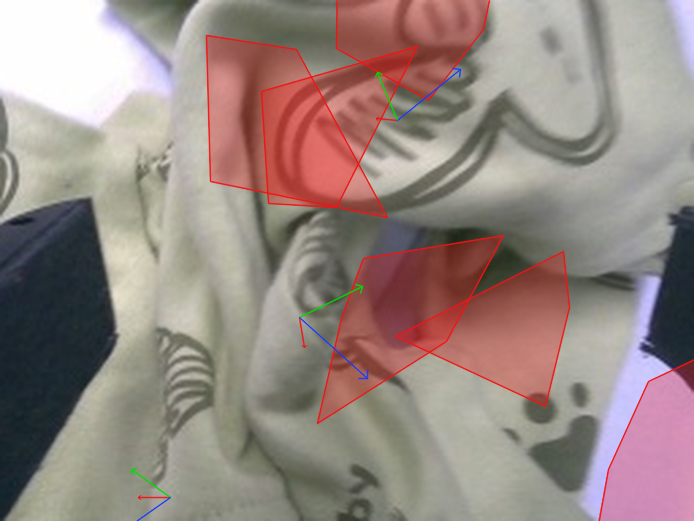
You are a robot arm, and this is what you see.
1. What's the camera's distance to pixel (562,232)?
12.4 centimeters
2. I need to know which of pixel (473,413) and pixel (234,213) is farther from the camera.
pixel (473,413)
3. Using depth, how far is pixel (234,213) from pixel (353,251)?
2.8 centimeters
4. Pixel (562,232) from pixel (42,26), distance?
16.5 centimeters
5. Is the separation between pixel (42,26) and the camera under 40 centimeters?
yes
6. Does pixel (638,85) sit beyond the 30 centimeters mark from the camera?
no
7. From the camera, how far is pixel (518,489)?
12.1 centimeters
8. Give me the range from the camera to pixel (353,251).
12.1 centimeters
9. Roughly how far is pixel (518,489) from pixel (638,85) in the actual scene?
9.1 centimeters
